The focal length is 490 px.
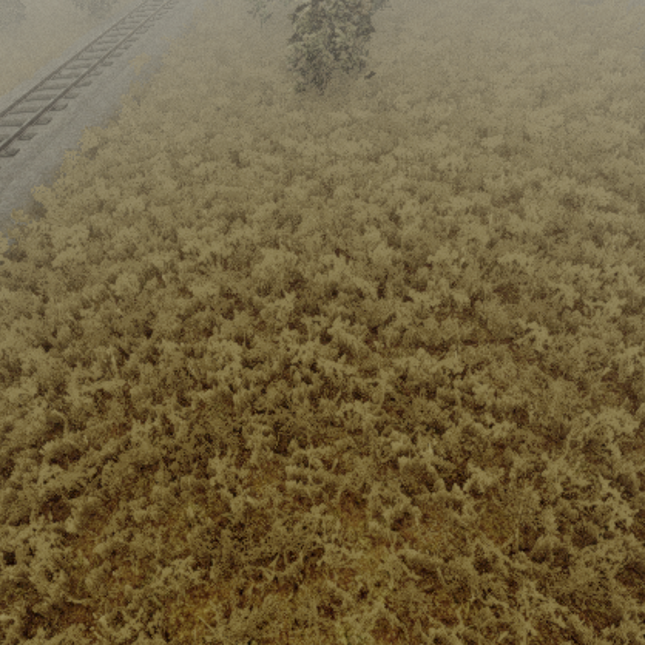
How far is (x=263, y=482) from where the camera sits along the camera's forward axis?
6.88m

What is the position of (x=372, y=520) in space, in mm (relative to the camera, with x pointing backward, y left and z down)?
(-6586, -571, 2421)

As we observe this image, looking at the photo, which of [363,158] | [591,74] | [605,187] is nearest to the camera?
[605,187]

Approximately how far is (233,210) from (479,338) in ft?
19.6

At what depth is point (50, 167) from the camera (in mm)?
12538

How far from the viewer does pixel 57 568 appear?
240 inches

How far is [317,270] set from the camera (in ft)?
31.4

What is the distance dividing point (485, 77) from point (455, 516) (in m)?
13.3

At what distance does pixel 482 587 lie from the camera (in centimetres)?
595

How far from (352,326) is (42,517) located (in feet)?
17.1

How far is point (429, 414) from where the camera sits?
718 cm

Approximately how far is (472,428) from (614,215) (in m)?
5.59

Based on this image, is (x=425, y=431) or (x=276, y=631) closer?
(x=276, y=631)

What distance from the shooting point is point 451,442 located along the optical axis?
6.92 metres

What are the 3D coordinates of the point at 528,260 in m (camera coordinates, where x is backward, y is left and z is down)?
(-8.95, -3.49, -1.14)

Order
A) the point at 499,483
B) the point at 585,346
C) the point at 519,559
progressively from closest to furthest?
the point at 519,559, the point at 499,483, the point at 585,346

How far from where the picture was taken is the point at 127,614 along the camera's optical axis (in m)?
5.89

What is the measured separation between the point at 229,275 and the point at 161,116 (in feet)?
27.1

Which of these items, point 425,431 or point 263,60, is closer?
point 425,431

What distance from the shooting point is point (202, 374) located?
7.98m

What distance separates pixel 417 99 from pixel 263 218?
7.17 m

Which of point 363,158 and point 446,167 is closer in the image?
point 446,167

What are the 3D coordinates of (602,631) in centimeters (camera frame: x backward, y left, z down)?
(-576, -276, 306)
